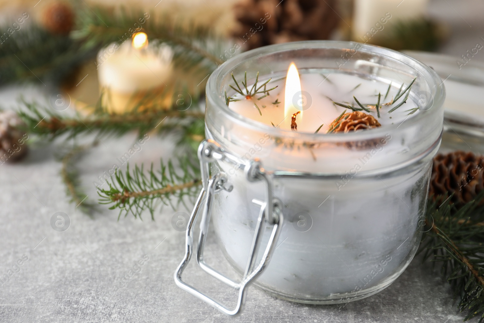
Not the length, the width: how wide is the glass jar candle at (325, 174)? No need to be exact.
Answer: 10 centimetres
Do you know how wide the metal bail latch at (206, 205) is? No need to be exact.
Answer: 4 centimetres
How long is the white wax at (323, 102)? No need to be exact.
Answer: 8 centimetres
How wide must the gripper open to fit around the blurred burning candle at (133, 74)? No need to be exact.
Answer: 5 centimetres
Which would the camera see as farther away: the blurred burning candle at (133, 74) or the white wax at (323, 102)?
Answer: the blurred burning candle
